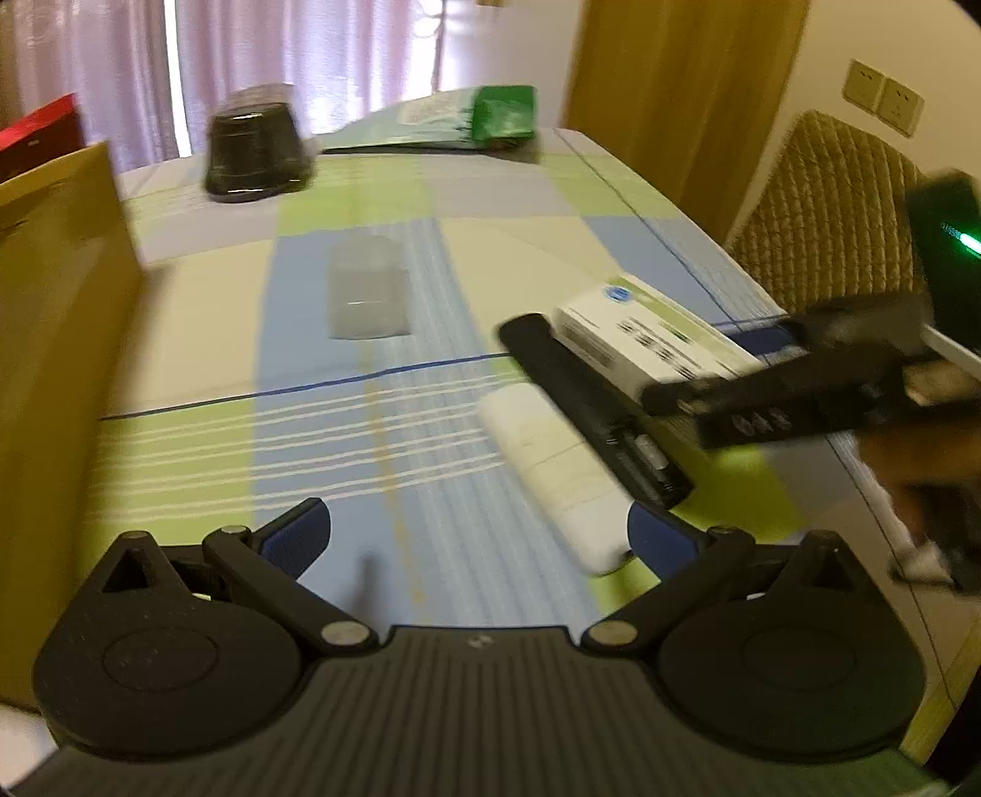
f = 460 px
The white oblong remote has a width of 3.9 cm.
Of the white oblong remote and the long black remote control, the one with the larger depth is the long black remote control.
